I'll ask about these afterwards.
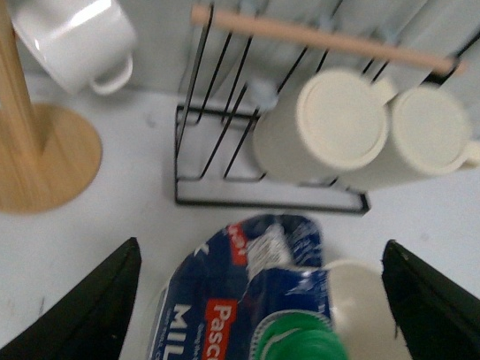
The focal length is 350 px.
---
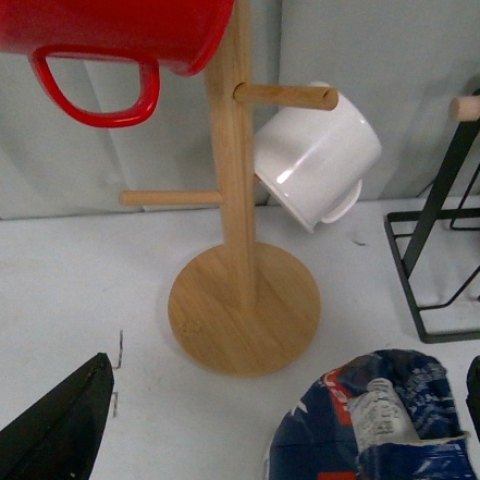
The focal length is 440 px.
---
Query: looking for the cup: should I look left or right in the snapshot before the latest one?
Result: Left.
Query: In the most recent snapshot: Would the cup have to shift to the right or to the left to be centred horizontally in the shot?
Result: Left.
